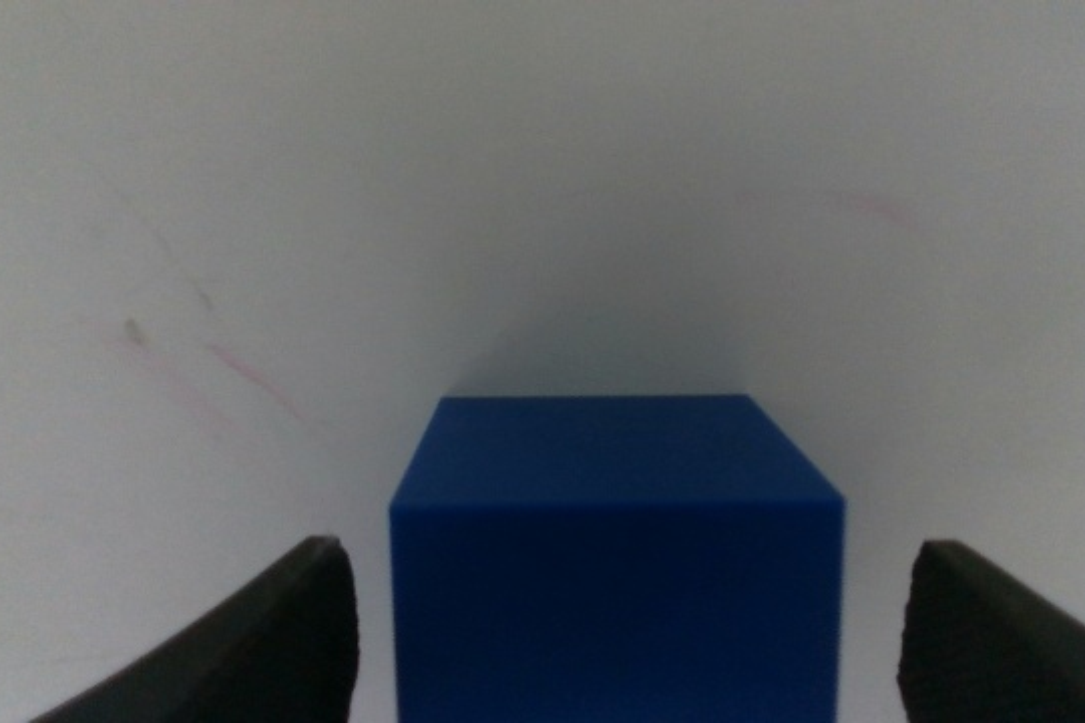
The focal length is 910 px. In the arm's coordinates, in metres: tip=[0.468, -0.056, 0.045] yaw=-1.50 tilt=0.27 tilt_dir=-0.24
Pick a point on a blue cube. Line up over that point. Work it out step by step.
Blue cube: at (615, 553)
Spot straight below the gripper: (627, 611)
Offset right in the picture ≈ -0.003 m
Offset up in the picture ≈ 0.012 m
Picture right, in the arm's axes = (cos(yaw), sin(yaw)) = (cos(-1.50), sin(-1.50)) = (0.071, -0.997)
Picture up, in the arm's axes = (-sin(yaw), cos(yaw)) = (0.997, 0.071)
Move = offset right * picture right + offset up * picture up = -0.003 * (0.071, -0.997) + 0.012 * (0.997, 0.071) = (0.012, 0.004) m
Target = tip + move = (0.468, -0.056) + (0.012, 0.004) = (0.480, -0.052) m
Distance to move = sqrt(0.012^2 + 0.004^2) = 0.013 m
Lined up before the move (within 0.02 m)? 0.013 < 0.02, so yes
